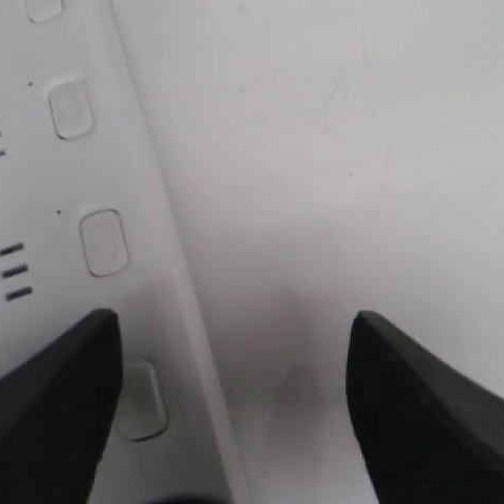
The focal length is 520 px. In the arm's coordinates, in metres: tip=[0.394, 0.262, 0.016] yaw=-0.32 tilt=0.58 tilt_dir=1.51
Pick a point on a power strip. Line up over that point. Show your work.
Power strip: at (36, 219)
Going straight down, the gripper lands at: (250, 368)
Offset right in the image ≈ -0.057 m
Offset up in the image ≈ 0.040 m
Image right, in the arm's axes = (cos(yaw), sin(yaw)) = (cos(-0.32), sin(-0.32)) = (0.949, -0.315)
Image up, in the arm's axes = (-sin(yaw), cos(yaw)) = (0.315, 0.949)
Move = offset right × image right + offset up × image up = -0.057 × (0.949, -0.315) + 0.040 × (0.315, 0.949) = (-0.041, 0.056) m
New position = tip + move = (0.394, 0.262) + (-0.041, 0.056) = (0.353, 0.318) m
Distance to move = √((-0.041)² + 0.056²) = 0.069 m
Lined up before moving (within 0.02 m)? 0.069 ≥ 0.02, so no
